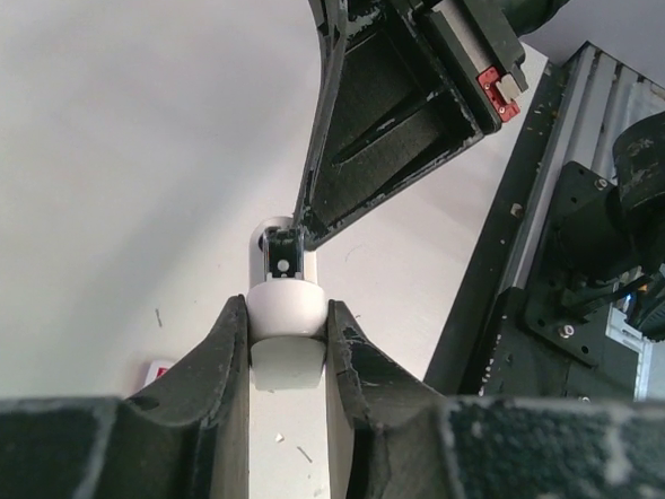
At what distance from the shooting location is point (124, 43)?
0.394 metres

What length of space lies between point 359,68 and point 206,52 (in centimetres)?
27.7

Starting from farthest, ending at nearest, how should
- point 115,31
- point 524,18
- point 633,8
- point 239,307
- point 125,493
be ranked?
1. point 633,8
2. point 115,31
3. point 524,18
4. point 239,307
5. point 125,493

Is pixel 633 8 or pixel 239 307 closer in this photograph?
pixel 239 307

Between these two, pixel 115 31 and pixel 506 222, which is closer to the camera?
pixel 115 31

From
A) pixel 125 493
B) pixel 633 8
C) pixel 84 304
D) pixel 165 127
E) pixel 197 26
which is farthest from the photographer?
pixel 633 8

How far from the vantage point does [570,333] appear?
389 mm

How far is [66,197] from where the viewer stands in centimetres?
32.2

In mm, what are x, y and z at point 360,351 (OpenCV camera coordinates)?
(6, 21, 101)

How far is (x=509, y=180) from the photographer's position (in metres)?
0.471

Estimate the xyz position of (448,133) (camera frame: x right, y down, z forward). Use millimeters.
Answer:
(45, -45, 192)

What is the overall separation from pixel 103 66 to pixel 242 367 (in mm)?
372

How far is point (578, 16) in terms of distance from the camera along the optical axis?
1.931 feet

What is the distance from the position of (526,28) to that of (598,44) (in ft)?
1.622

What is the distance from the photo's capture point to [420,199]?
0.420 metres

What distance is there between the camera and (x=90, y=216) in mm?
321

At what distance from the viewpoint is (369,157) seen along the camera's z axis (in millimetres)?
193

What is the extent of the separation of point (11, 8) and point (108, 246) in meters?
0.229

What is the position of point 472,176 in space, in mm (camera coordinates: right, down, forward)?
(126, -66, 451)

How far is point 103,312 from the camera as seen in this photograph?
0.297 m

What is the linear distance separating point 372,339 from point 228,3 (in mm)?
336

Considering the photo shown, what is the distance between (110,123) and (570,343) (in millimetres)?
392

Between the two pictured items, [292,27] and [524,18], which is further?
[292,27]
